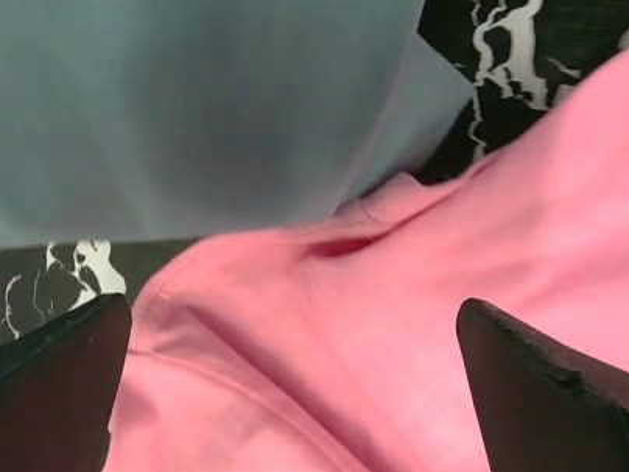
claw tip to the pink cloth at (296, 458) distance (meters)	0.098
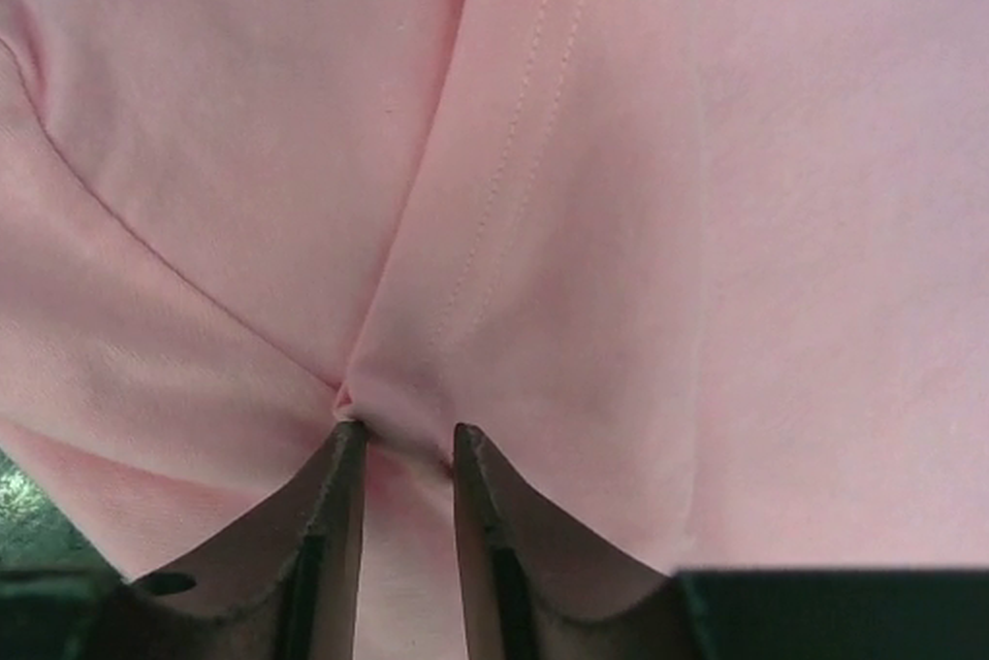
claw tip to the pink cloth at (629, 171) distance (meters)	0.072
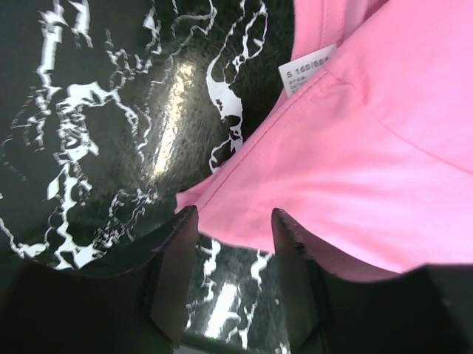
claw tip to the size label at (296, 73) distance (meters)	0.083
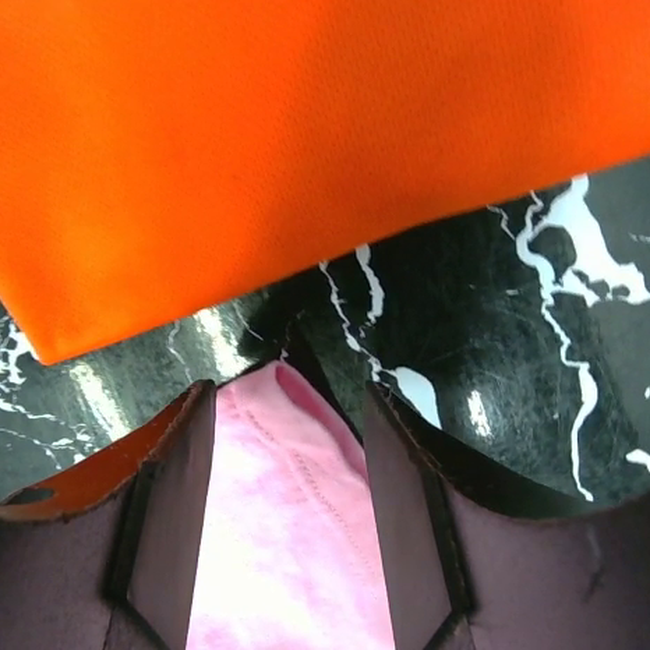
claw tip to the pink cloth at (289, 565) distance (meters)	0.076
